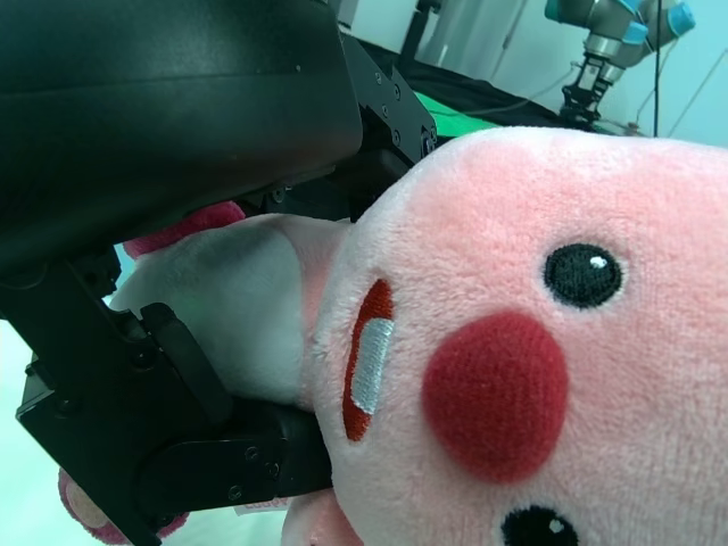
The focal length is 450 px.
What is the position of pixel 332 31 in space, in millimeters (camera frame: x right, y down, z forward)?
(-7, -43, 80)

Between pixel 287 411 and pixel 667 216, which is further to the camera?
pixel 287 411

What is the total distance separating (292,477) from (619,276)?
0.220 feet

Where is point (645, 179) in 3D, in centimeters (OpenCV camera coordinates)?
(3.9, -1.3, 6.4)

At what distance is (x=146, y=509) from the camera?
7.8 cm

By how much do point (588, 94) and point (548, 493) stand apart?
130.9 cm

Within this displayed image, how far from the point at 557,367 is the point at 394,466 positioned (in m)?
0.03

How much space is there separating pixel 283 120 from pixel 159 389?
49mm

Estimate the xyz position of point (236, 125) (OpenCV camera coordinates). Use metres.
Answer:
(-0.020, -0.022, 0.066)

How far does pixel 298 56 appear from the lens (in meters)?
0.07

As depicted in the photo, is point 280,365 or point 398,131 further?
point 398,131

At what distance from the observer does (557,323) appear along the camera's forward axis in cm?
6.3

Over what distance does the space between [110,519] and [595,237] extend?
0.09m

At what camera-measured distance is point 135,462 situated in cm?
7.6

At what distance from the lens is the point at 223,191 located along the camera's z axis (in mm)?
70

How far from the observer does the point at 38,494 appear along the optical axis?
0.671 ft

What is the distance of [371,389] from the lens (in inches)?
2.92

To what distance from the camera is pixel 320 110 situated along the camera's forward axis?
0.08 m

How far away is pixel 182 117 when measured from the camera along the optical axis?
2.40 inches

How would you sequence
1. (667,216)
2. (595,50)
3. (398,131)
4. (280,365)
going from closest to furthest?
1. (667,216)
2. (280,365)
3. (398,131)
4. (595,50)

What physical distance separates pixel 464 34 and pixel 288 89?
197.6 centimetres

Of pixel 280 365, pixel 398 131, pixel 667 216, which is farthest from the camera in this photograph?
pixel 398 131
